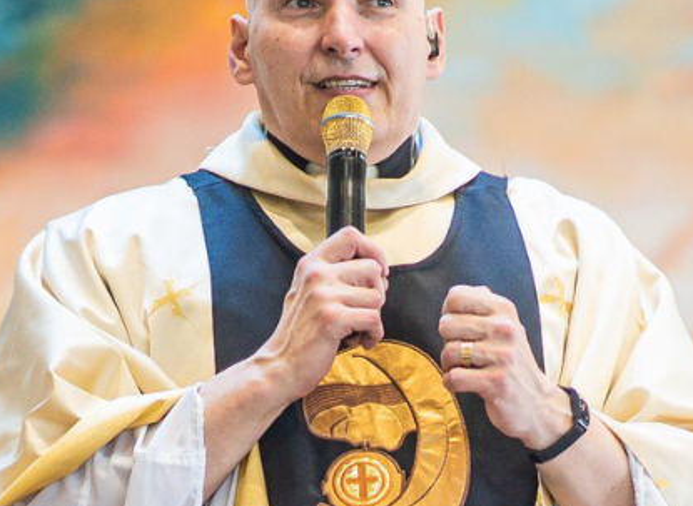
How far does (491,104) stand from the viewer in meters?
12.2

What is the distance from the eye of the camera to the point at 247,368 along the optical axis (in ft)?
20.3

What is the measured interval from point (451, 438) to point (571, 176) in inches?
220

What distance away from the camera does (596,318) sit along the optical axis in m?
6.88

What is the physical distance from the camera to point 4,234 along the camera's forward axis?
1214cm

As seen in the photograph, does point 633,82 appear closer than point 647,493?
No

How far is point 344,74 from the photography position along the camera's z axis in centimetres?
677

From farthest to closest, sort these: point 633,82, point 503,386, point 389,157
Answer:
point 633,82 > point 389,157 > point 503,386

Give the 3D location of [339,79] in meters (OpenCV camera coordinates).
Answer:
(-0.01, -0.32, 6.79)

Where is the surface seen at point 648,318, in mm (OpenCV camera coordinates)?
(583, 126, 7002)

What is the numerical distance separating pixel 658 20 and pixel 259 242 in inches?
208

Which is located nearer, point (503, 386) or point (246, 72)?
point (503, 386)

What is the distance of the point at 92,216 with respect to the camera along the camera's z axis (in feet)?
23.6

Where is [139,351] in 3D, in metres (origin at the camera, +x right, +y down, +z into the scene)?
(-0.38, 0.18, 6.69)

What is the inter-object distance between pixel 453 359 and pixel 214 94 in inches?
254

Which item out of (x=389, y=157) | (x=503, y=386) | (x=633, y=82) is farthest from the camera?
(x=633, y=82)

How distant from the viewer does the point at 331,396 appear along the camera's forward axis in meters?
6.57

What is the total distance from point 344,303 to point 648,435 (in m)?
0.76

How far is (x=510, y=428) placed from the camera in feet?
20.0

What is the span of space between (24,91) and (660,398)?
6018 millimetres

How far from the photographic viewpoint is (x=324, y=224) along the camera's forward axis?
711 centimetres

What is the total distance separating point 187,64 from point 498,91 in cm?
107

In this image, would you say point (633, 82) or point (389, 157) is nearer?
point (389, 157)
